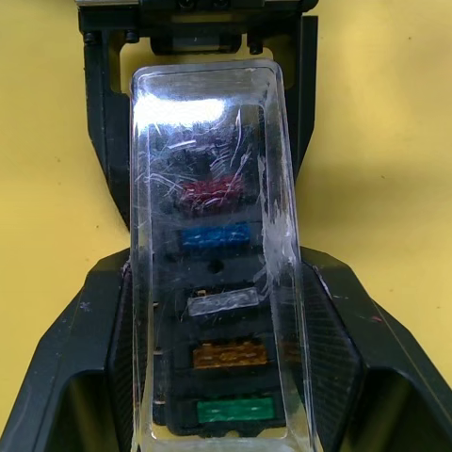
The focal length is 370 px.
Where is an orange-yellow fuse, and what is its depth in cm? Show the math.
Pixel: (247, 353)
Opposite edges: (193, 356), (267, 353)
Apparent size = √((267 - 193)² + (356 - 353)²) = 74 px
True size ≈ 1.7 cm
Depth = focal length · true size / apparent size = 370 · 1.7 / 74 = 8.5 cm
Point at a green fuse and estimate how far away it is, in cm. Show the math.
Pixel: (243, 409)
Opposite edges: (198, 412), (273, 408)
Apparent size = √((273 - 198)² + (412 - 408)²) = 75 px
True size ≈ 1.7 cm
Depth = focal length · true size / apparent size = 370 · 1.7 / 75 = 8.4 cm
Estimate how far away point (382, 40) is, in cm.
15.2
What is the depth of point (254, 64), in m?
0.096
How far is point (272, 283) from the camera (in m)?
0.087
